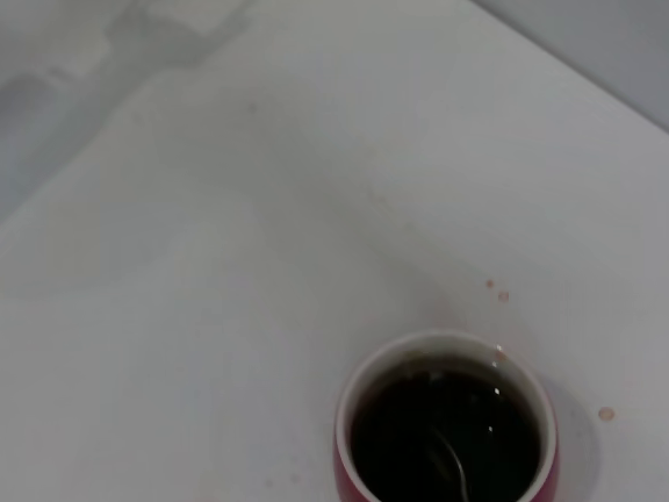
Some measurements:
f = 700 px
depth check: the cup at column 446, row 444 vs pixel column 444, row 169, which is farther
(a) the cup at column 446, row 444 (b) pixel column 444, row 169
(b)
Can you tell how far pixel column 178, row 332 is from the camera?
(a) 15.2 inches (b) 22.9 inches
(a)
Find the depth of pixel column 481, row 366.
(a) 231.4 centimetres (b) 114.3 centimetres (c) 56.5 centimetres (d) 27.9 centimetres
(d)
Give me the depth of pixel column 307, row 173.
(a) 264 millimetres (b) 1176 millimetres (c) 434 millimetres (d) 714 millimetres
(c)
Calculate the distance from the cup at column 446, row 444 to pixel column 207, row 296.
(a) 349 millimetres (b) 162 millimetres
(b)
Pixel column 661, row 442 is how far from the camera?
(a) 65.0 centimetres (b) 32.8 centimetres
(b)
